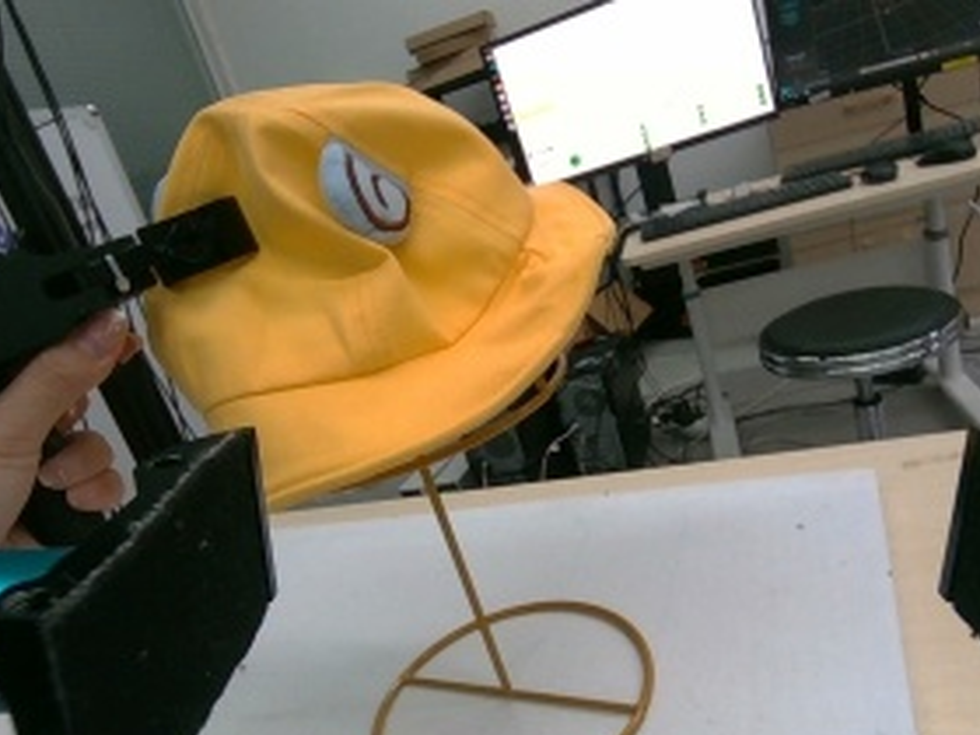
the hat @ (358, 341) width (real): 6 inches
the hat @ (358, 341) depth value: 11 inches
